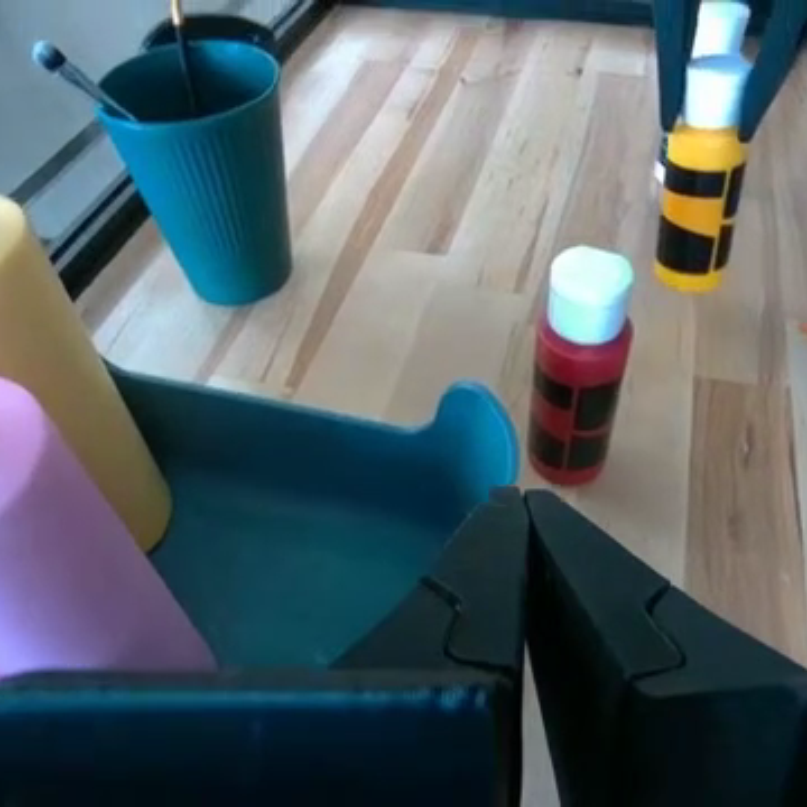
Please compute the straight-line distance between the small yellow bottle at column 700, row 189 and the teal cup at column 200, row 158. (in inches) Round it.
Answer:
8 in.
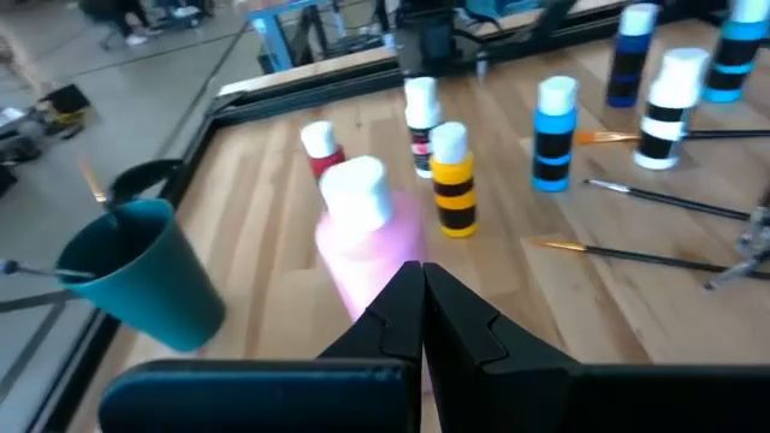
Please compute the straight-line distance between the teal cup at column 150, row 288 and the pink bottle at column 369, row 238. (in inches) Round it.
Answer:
7 in.
